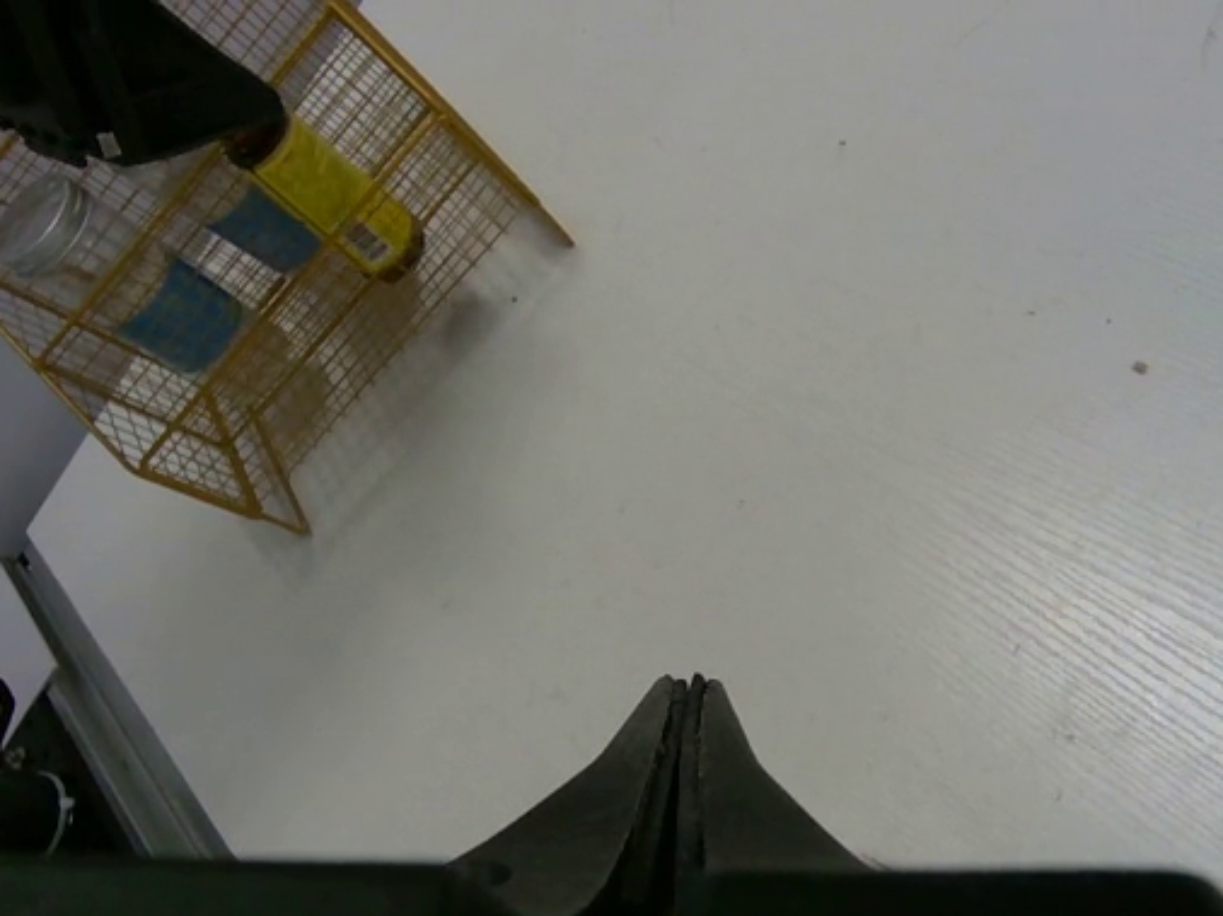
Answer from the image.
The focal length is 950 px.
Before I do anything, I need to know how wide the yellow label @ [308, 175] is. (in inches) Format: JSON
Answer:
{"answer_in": 1.6}
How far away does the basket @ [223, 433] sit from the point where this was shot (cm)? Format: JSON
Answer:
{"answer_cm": 62.2}
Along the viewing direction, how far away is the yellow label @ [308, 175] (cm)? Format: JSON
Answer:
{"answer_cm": 47.1}
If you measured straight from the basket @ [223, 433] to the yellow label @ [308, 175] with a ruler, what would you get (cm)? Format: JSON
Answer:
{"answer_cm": 22.1}
